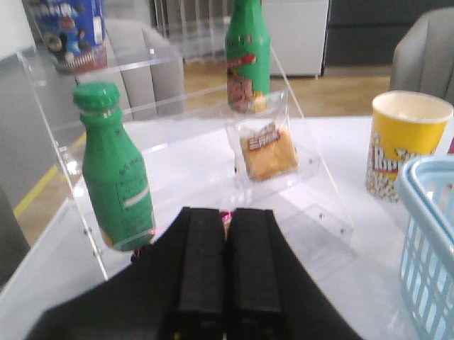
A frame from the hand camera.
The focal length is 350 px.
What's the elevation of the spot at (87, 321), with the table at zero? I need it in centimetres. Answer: 36.0 cm
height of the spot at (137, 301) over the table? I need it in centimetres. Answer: 35.6 cm
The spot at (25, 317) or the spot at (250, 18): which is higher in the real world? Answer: the spot at (250, 18)
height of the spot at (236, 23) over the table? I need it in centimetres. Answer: 32.0 cm
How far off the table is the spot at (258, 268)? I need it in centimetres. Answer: 35.0 cm
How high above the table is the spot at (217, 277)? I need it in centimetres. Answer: 34.9 cm
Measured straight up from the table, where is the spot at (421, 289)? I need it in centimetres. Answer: 6.6 cm
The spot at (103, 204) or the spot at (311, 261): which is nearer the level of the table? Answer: the spot at (311, 261)
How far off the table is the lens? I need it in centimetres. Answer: 41.6 cm
